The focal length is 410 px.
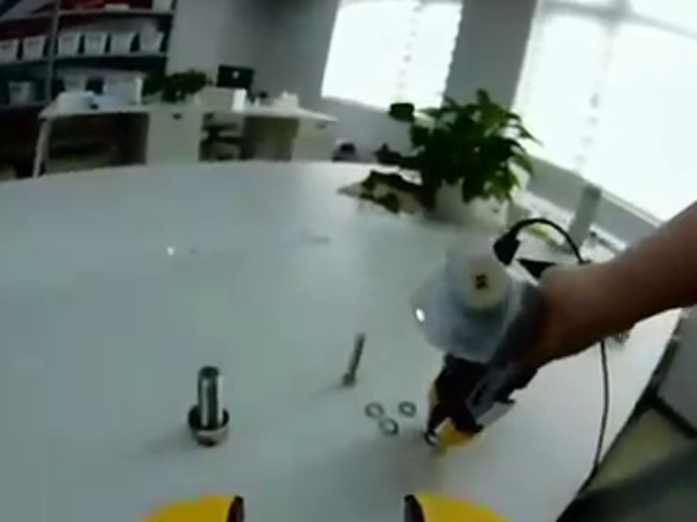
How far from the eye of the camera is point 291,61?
465.6cm

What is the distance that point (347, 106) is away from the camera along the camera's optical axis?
13.176 feet

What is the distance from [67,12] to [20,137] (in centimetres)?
161.5

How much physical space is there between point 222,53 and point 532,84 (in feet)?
12.97

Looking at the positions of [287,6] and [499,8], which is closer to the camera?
[499,8]

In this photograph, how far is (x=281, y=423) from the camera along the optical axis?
0.34 m

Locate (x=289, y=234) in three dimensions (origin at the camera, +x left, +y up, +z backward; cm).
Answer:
(10.7, 4.9, -74.7)

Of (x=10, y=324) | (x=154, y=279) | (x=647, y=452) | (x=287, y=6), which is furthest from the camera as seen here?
(x=287, y=6)

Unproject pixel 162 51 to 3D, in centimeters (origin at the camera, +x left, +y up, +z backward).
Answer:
(220.0, 266.9, -425.9)

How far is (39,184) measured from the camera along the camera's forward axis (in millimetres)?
797

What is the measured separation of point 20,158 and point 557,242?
5183 mm

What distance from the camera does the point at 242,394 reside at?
0.36 meters

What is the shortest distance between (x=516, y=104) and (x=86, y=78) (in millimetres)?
4617

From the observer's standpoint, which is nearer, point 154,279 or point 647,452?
point 154,279

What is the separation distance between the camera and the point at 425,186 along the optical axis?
0.96 m

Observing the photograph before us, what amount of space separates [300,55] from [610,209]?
3.82 metres

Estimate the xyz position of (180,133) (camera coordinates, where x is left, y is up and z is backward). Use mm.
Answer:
(1183, 950, -2703)

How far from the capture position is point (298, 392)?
1.250ft

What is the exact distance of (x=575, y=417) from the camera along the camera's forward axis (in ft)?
1.40

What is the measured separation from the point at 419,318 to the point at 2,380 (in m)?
0.39

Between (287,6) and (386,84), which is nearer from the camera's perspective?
(386,84)

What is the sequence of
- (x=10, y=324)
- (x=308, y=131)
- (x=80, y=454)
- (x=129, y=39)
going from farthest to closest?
(x=129, y=39)
(x=308, y=131)
(x=10, y=324)
(x=80, y=454)

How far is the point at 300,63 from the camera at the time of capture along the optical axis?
4.51m
